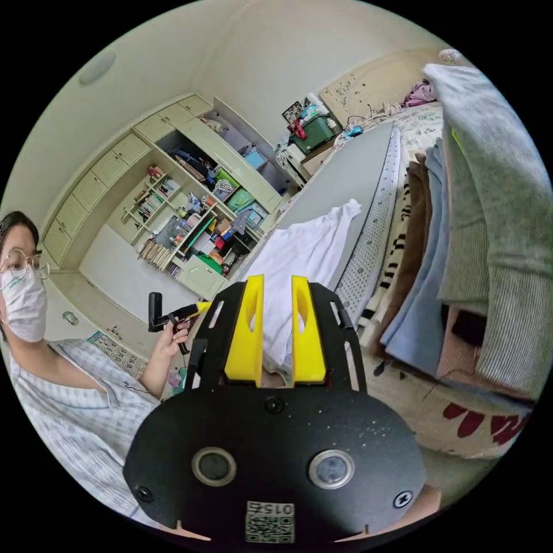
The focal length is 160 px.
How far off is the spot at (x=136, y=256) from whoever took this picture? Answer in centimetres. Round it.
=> 208 centimetres, roughly.
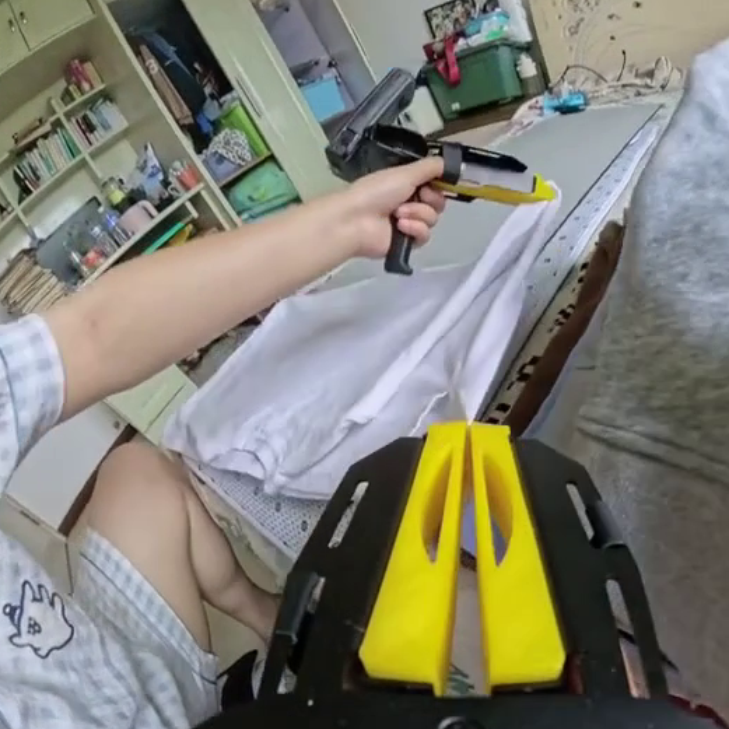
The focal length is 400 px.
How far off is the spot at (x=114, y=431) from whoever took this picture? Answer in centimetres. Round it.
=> 259 centimetres, roughly.
